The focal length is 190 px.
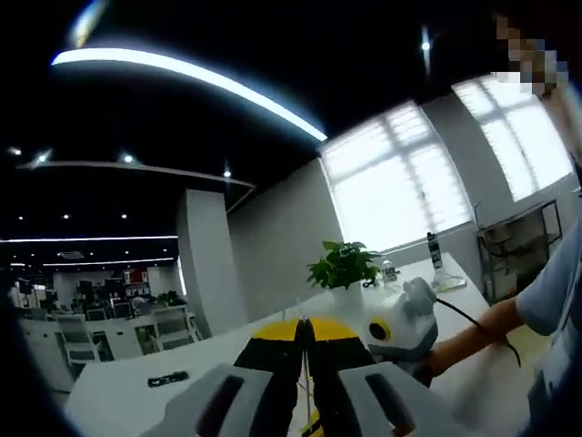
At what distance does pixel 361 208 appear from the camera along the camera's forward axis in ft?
7.52

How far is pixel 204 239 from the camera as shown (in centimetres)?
248.1

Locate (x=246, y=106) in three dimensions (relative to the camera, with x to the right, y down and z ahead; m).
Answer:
(-0.579, -1.348, 1.727)

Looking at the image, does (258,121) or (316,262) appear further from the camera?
(316,262)

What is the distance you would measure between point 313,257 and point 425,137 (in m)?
2.15

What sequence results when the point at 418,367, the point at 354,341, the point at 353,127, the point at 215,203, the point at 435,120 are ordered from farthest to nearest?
the point at 215,203 → the point at 353,127 → the point at 435,120 → the point at 418,367 → the point at 354,341

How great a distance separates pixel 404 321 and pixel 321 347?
124 mm

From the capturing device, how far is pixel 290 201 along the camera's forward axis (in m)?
2.90

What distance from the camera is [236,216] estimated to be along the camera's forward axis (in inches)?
146.36

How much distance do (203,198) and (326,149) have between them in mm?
1975

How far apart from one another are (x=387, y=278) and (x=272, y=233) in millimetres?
2529

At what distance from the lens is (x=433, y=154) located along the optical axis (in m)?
1.68

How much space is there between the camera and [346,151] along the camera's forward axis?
238.0 cm

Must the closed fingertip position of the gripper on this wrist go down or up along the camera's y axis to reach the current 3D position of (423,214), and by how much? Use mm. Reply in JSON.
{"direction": "up", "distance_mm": 220}

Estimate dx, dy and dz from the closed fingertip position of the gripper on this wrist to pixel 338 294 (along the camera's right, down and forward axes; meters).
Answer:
(0.189, 0.261, 0.750)

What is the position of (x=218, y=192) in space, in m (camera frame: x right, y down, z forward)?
(-1.339, -0.610, 2.931)

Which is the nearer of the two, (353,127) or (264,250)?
(353,127)

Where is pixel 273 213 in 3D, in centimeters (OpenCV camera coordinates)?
(-43.3, -26.1, 310.3)

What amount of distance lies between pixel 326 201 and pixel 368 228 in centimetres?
68.0

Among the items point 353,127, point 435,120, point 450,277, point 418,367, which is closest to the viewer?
point 418,367

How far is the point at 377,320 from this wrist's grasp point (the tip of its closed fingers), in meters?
0.10

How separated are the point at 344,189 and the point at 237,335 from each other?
211.9 centimetres

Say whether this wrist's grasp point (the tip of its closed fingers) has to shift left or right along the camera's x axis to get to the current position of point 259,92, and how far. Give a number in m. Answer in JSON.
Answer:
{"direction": "left", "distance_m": 0.358}

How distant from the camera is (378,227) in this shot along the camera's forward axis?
2163 mm

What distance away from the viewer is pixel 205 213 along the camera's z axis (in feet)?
8.65

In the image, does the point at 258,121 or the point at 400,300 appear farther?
the point at 258,121

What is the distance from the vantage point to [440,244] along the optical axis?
1.69 m
